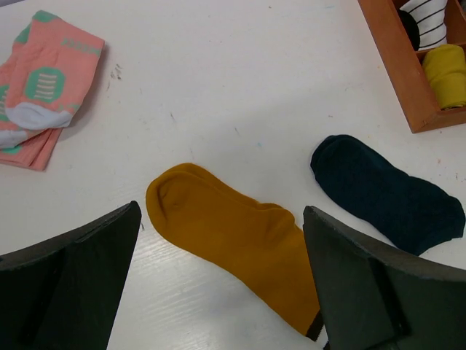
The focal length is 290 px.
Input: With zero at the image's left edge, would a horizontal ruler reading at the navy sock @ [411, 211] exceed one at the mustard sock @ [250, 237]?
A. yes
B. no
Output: A
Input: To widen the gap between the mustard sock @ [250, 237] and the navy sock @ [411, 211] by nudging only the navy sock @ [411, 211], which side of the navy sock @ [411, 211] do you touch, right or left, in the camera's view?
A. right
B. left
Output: B
